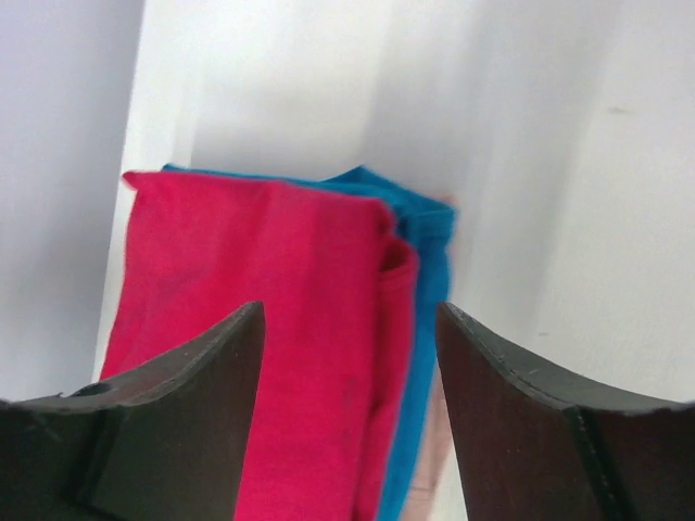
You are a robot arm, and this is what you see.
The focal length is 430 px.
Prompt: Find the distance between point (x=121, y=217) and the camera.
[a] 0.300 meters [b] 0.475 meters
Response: b

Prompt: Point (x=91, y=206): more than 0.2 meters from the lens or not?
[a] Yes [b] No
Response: a

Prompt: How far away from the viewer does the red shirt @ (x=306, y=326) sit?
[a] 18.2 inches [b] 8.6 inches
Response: b

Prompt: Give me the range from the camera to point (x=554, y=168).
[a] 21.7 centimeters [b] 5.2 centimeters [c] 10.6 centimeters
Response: a

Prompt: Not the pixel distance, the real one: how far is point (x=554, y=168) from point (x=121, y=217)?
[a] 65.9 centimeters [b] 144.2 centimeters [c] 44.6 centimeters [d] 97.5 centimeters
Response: c

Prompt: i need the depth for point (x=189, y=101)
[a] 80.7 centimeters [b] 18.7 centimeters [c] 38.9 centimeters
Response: c

